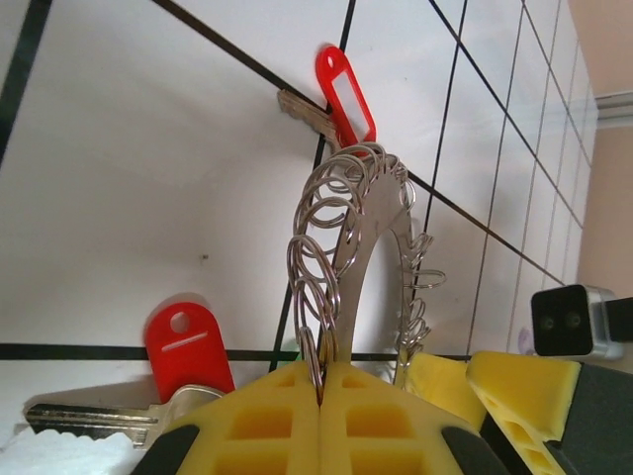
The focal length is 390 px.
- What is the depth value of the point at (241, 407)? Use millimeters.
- 71 mm
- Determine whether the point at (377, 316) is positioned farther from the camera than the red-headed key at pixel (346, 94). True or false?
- true
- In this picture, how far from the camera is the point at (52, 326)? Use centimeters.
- 9.7 cm
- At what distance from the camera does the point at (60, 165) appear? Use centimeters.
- 9.6 cm
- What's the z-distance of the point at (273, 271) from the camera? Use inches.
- 5.9 in
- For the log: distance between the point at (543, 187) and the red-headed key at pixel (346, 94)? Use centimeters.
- 34.1 cm
